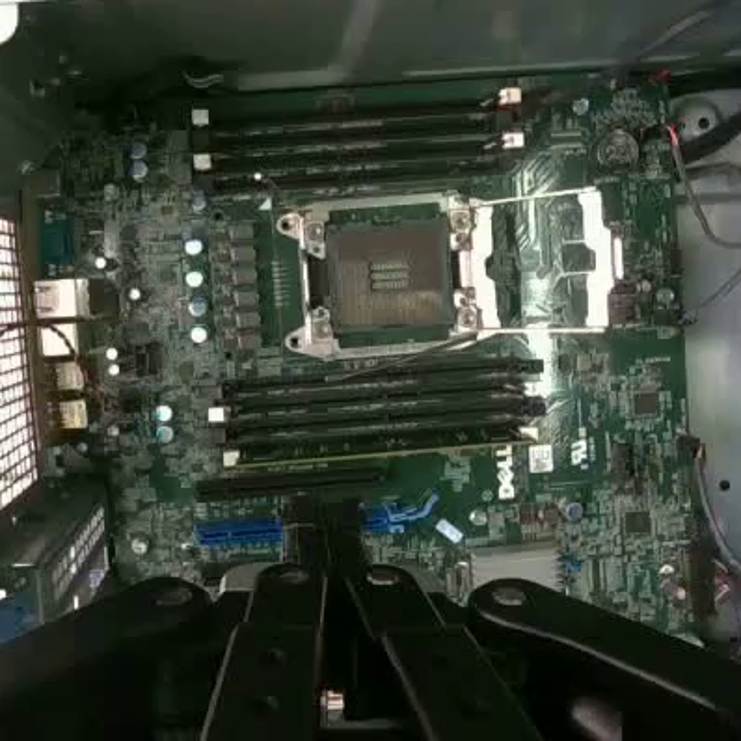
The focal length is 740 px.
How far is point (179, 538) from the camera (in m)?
0.36
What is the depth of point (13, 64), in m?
0.24
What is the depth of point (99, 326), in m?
0.35
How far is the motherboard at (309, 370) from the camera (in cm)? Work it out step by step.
True span: about 30.5 cm
Endpoints: (49, 384), (683, 350)
Apparent span = sqrt((683 - 49)^2 + (384 - 350)^2) = 635 px
Distance from the camera = focal length * true span / apparent span = 740 * 30.5 / 635 = 35.5 cm
